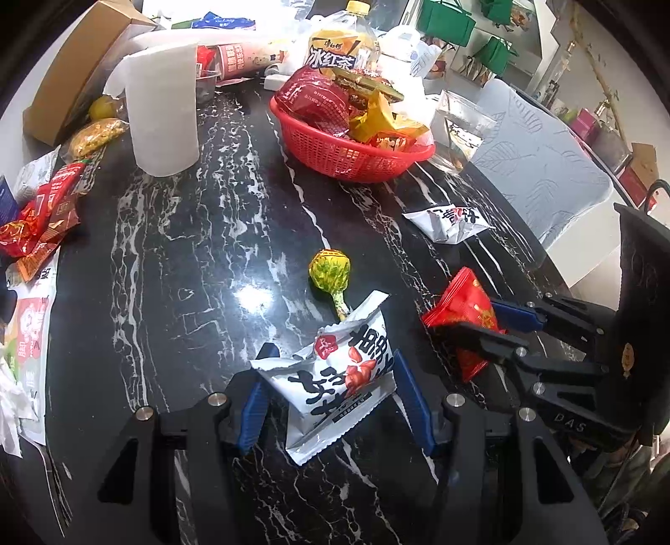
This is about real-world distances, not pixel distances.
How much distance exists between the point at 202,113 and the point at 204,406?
1.260 feet

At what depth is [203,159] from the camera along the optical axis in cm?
21.9

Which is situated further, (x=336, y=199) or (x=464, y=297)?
(x=336, y=199)

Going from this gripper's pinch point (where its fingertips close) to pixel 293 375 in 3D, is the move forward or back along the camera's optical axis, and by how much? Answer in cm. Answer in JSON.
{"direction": "back", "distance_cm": 4.0}

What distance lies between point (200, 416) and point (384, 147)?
0.758 ft

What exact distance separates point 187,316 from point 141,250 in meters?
0.072

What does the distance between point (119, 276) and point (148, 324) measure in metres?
0.049

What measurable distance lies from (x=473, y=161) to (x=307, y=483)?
0.730 meters

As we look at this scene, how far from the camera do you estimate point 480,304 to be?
0.150 meters

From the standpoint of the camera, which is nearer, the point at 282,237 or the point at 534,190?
the point at 282,237

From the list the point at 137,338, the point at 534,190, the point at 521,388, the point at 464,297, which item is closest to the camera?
the point at 521,388

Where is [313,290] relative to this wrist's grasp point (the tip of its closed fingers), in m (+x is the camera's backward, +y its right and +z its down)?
(-0.039, -0.013, -0.031)

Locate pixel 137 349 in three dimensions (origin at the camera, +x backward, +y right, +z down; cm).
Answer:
(-11.8, -11.8, 3.9)

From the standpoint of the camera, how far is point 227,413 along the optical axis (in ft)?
0.230

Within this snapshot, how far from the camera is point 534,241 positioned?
30.5cm

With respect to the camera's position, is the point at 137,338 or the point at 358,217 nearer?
the point at 137,338

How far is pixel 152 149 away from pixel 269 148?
12.8cm

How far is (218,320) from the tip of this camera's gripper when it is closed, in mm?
71

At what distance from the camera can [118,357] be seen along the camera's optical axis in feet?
0.362

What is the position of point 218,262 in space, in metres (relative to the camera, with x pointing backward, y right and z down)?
(-0.163, -0.079, -0.015)

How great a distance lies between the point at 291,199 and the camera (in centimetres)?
21.1

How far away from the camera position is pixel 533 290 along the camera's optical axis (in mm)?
238

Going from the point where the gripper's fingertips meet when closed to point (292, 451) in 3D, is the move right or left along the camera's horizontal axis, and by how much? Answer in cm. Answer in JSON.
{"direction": "left", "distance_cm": 1.8}

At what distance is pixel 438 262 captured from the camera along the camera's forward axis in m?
0.214

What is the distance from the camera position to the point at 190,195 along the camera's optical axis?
18.9 centimetres

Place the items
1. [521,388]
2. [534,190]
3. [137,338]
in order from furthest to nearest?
[534,190] > [137,338] > [521,388]

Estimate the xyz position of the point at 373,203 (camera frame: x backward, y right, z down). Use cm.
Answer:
(-23.5, 3.8, -7.6)
